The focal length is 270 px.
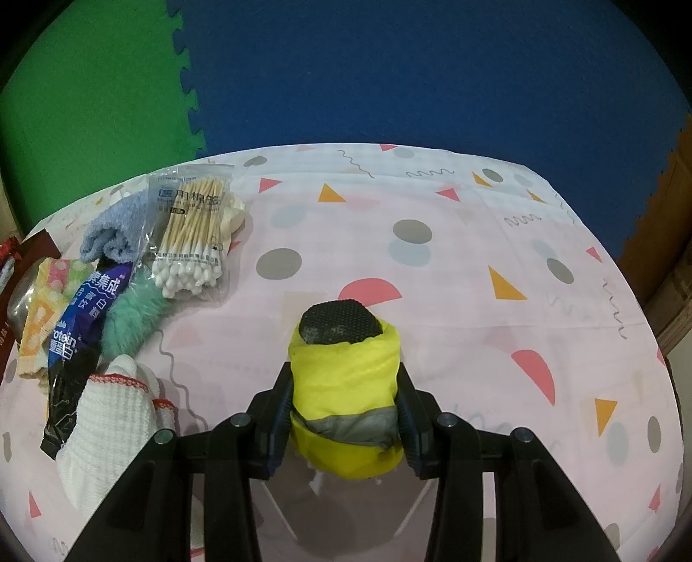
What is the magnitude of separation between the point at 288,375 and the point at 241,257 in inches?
4.44

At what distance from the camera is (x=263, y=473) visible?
6.3 cm

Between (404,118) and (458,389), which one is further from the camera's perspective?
(404,118)

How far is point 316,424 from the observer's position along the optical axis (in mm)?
85

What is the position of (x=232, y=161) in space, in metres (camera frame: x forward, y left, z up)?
(0.307, 0.149, 0.187)

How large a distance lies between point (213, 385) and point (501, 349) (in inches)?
6.27

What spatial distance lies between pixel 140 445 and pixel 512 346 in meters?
0.190

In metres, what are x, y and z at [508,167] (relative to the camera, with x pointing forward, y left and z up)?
(0.310, -0.254, 0.199)

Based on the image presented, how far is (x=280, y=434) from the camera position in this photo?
7.8 cm

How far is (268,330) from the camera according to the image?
0.143 metres

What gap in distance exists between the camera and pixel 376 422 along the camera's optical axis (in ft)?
0.279

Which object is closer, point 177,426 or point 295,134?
point 177,426

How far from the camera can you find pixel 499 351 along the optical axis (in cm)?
12.9

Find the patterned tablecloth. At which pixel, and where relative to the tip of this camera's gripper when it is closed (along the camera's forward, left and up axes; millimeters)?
[498, 242], offset (64, -131, 83)

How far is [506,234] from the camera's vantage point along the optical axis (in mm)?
202

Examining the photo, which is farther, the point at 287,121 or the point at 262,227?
the point at 287,121

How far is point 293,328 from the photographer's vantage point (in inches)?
5.65

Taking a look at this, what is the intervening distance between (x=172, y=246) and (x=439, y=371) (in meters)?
0.167
